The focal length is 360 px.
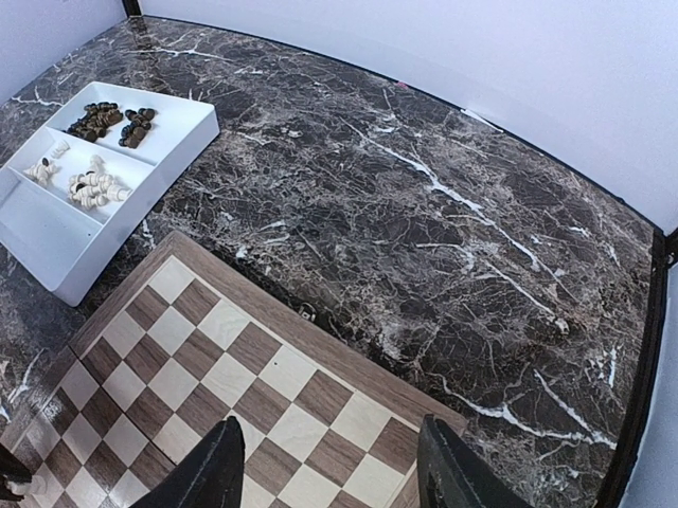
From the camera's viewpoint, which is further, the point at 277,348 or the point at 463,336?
the point at 463,336

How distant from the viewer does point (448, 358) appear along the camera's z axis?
272 millimetres

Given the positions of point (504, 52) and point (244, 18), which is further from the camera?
point (244, 18)

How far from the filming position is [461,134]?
0.407 meters

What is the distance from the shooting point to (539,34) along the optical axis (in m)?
0.318

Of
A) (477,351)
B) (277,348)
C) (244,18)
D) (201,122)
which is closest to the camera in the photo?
(277,348)

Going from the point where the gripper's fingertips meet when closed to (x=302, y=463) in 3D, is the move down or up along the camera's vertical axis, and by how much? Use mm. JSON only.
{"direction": "down", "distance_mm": 84}

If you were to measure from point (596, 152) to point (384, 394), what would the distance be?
41.3cm

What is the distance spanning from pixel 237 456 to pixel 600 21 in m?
0.476

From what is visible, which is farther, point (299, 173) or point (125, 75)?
point (125, 75)

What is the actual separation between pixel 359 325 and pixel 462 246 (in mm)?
126

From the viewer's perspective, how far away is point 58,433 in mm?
207

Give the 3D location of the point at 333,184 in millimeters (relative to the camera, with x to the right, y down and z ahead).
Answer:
(4, -70, 362)

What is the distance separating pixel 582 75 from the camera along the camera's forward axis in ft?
1.050

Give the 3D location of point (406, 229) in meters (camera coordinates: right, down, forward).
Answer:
(0.072, -0.024, 0.335)

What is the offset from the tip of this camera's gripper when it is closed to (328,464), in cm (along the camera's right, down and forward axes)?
(0.0, 8.5, 11.7)

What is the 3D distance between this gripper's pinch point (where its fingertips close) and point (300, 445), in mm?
145

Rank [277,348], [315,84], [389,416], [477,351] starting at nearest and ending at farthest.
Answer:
1. [389,416]
2. [277,348]
3. [477,351]
4. [315,84]

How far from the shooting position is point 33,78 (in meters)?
0.545

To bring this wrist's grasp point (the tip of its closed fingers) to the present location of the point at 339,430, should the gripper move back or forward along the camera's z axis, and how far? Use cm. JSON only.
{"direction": "forward", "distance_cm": 12.9}

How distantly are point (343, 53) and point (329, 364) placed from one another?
47.3 centimetres

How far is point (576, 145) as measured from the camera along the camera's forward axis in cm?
38.8

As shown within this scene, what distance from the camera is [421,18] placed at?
1.296 feet

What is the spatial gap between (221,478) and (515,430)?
0.829ft

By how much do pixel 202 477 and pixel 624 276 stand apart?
0.428 metres

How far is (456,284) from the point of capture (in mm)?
306

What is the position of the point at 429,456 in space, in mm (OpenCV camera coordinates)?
(28, 55, 86)
